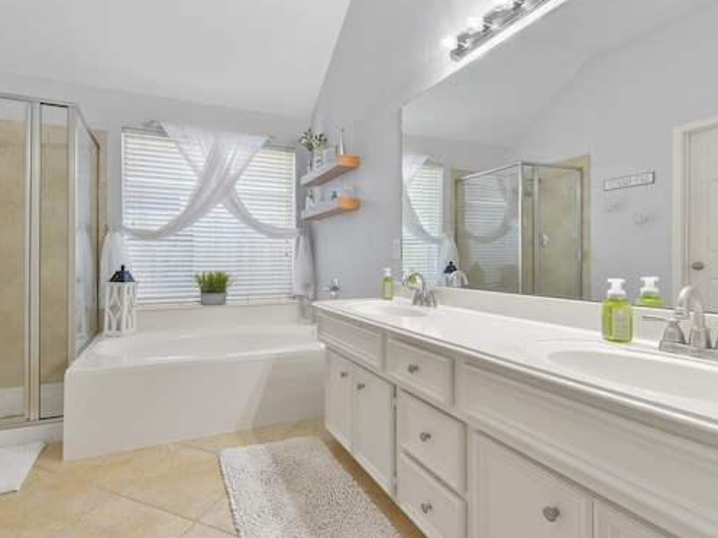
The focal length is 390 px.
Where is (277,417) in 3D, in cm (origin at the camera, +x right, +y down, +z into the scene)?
(-51, 89, 237)

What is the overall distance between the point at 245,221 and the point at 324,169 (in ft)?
3.00

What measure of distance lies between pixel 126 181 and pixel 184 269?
2.65 feet

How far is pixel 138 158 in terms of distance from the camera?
288cm

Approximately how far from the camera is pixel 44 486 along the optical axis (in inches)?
64.4

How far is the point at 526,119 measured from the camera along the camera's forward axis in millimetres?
1522

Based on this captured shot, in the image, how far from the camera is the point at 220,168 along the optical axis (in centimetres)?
308

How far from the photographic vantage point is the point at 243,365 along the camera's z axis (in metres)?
2.27

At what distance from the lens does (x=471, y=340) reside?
1127mm

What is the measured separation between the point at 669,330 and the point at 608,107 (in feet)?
2.23

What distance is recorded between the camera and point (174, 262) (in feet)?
9.99

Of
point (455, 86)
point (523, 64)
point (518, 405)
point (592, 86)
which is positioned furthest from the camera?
point (455, 86)

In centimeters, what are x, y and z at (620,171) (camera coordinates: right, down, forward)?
(76, -29, 124)

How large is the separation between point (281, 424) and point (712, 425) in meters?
2.12

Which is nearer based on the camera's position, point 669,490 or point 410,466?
point 669,490

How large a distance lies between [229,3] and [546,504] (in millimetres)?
3111

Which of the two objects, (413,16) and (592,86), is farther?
(413,16)

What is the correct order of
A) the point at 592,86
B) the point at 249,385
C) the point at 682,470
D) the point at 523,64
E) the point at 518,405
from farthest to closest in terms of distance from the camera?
the point at 249,385 → the point at 523,64 → the point at 592,86 → the point at 518,405 → the point at 682,470

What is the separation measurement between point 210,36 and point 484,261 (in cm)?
248

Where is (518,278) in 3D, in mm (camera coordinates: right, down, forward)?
(601, 32, 1590)

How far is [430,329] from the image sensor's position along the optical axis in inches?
51.5

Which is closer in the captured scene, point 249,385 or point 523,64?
point 523,64

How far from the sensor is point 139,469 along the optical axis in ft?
5.96
